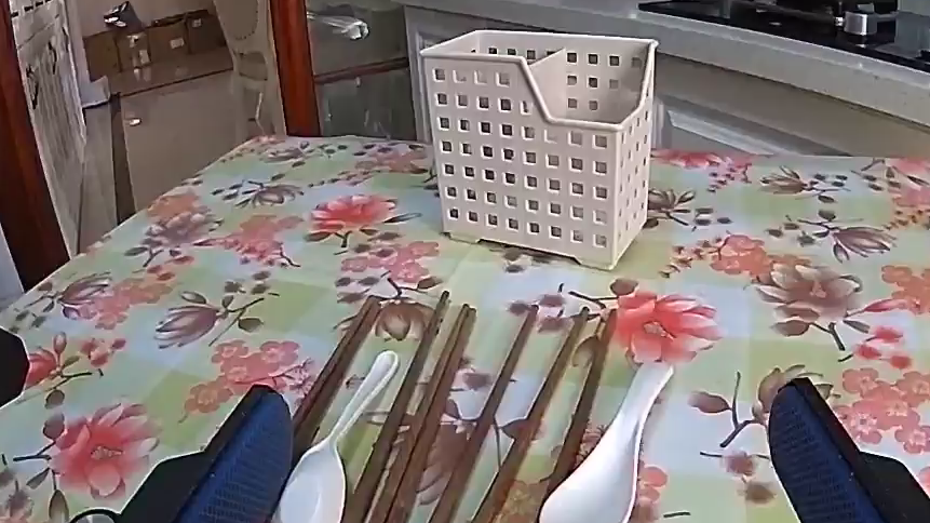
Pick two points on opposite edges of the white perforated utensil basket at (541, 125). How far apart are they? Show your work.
Physical span ≈ 16.3 cm
Opposite edges: (525, 246), (540, 33)
Apparent span = √((540 - 525)² + (246 - 33)²) = 214 px
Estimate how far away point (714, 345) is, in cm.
38.3
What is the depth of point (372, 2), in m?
1.663
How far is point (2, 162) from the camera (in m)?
1.128
